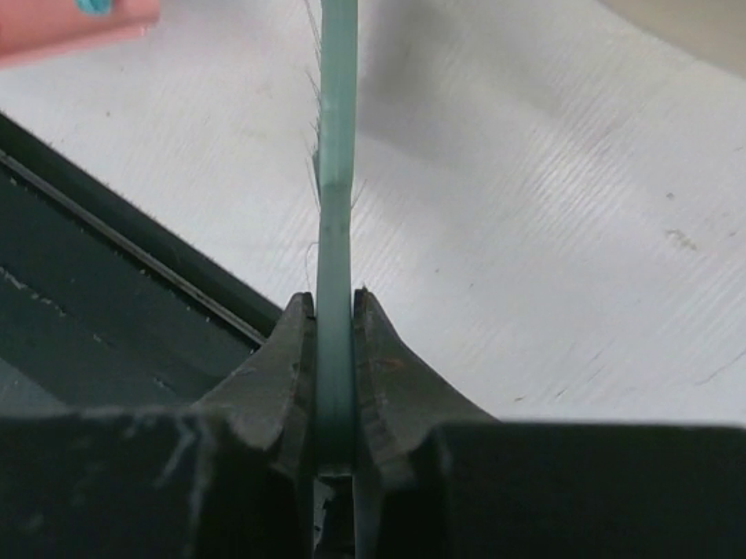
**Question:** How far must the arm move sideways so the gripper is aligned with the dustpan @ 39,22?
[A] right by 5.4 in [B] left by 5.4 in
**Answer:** [B] left by 5.4 in

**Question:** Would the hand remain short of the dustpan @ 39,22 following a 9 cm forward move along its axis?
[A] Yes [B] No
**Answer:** [A] Yes

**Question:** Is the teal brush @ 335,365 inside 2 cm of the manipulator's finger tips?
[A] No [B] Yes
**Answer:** [A] No

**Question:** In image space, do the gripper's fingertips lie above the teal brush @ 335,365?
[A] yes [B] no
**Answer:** [A] yes

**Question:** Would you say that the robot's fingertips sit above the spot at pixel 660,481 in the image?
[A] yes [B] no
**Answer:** [A] yes

